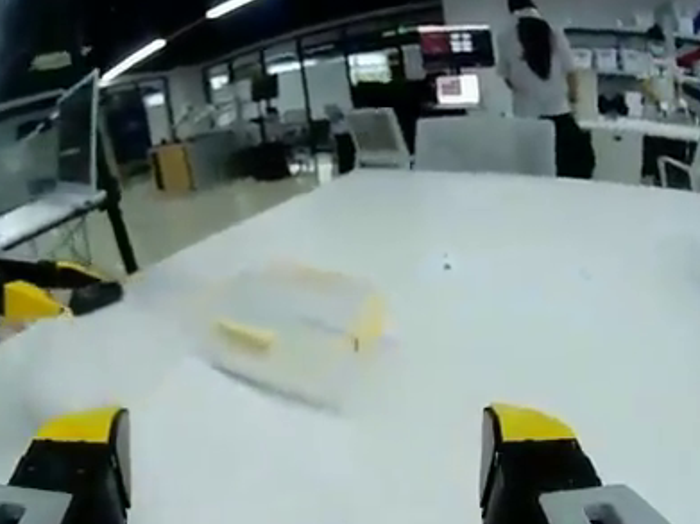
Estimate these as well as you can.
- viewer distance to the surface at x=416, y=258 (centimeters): 57.3
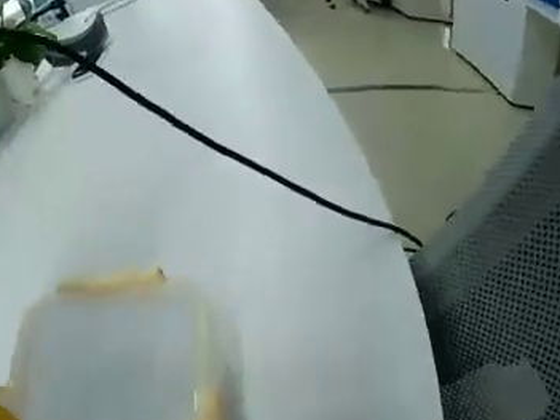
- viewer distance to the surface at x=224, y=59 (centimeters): 48.8
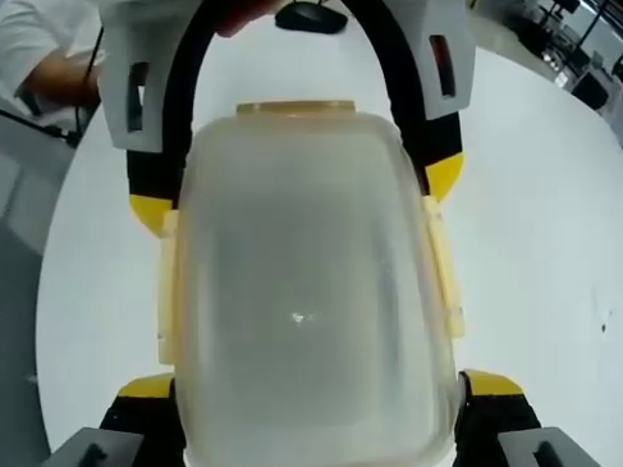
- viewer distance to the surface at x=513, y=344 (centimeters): 15.6
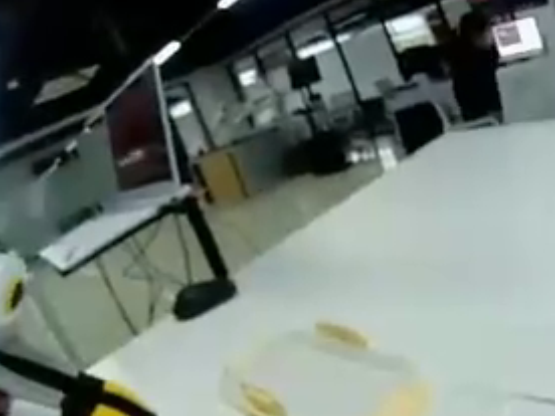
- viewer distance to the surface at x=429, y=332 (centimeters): 35.7
